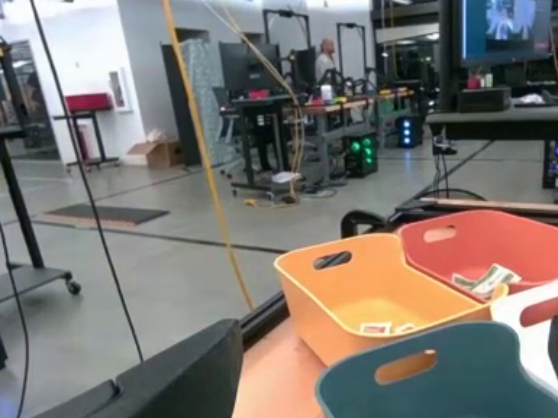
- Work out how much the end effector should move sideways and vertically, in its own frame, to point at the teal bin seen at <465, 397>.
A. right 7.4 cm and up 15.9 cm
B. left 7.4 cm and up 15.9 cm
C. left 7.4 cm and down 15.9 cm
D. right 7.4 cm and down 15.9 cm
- D.
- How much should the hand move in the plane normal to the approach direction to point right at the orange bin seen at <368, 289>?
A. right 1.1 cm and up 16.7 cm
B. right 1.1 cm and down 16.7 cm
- B.
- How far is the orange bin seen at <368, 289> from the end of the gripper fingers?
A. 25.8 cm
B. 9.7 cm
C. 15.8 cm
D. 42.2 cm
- D.
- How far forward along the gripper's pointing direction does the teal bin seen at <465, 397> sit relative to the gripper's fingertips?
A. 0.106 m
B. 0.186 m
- B.
